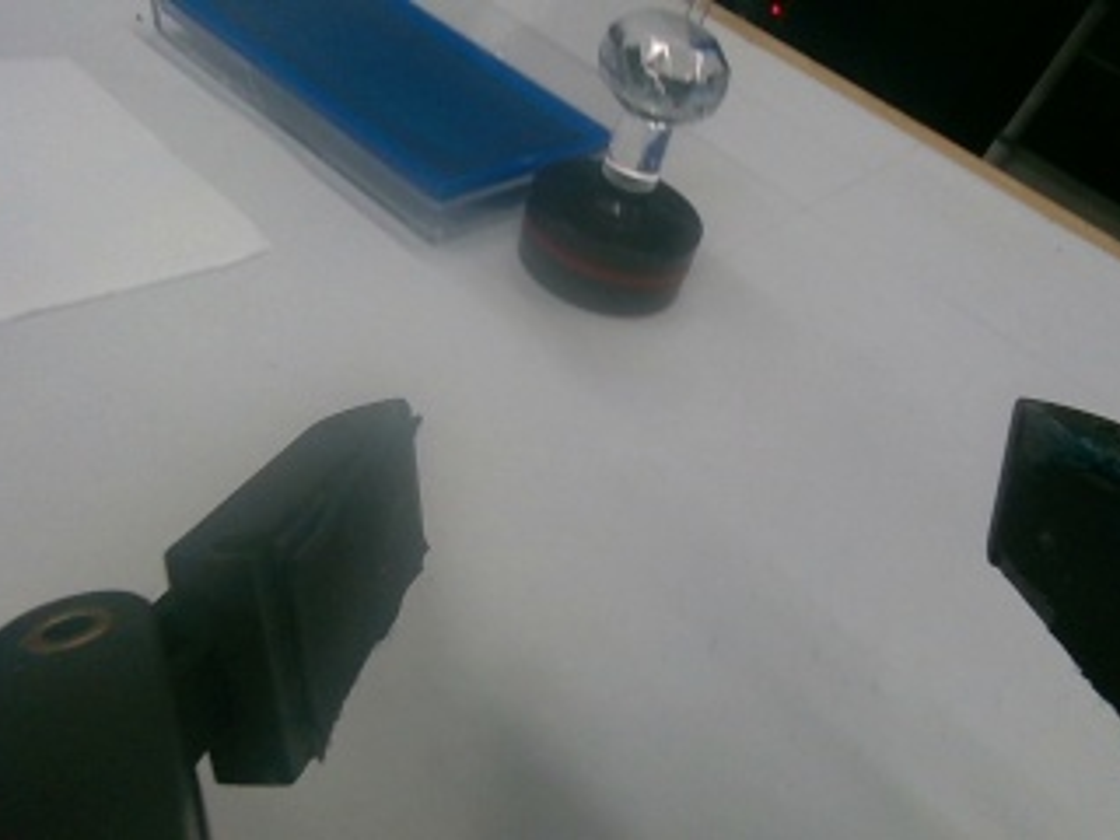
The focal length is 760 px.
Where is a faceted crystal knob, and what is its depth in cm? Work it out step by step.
Pixel: (666, 68)
Opposite edges: (620, 102), (721, 96)
Apparent span = sqrt((721 - 620)**2 + (102 - 96)**2) = 101 px
Actual span ~ 2.6 cm
Depth = focal length * actual span / apparent span = 760 * 2.6 / 101 = 19.6 cm
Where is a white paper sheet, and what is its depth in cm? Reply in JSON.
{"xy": [92, 218], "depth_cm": 18.6}
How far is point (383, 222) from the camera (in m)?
0.220
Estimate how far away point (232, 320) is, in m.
0.177
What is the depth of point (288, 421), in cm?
16.2
